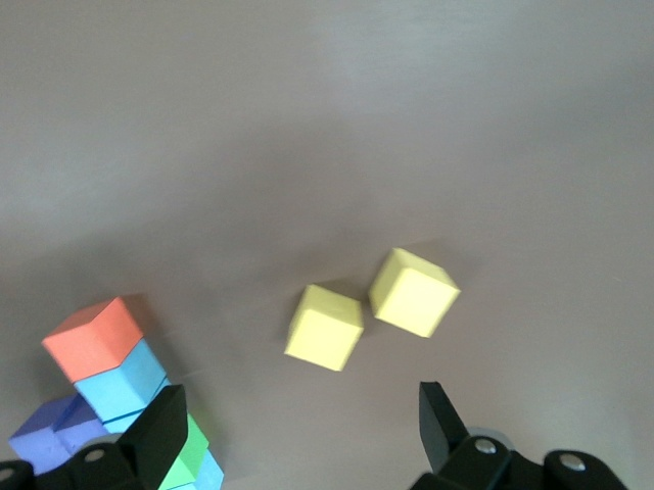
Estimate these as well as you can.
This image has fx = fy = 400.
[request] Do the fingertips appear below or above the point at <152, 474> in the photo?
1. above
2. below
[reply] 1. above
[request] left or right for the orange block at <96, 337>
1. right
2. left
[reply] 2. left
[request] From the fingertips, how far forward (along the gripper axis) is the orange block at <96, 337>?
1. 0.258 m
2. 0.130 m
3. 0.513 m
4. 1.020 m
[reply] 1. 0.258 m
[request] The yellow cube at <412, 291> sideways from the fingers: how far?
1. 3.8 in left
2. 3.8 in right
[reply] 2. 3.8 in right
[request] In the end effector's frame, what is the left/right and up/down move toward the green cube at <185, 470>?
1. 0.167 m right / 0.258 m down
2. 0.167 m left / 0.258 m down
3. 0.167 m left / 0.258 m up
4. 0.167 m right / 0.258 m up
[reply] 2. 0.167 m left / 0.258 m down
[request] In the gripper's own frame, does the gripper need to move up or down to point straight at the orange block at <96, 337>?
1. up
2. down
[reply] 2. down
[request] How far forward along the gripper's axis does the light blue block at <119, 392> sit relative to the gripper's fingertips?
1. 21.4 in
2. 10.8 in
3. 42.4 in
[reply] 2. 10.8 in
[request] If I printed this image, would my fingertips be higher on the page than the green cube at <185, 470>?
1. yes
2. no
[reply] 1. yes
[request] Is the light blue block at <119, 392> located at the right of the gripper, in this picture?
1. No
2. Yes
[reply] 1. No
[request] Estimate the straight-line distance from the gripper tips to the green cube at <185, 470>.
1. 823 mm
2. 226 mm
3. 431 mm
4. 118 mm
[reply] 3. 431 mm
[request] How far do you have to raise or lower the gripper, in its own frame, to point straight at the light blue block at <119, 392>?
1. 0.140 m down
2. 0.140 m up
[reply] 1. 0.140 m down
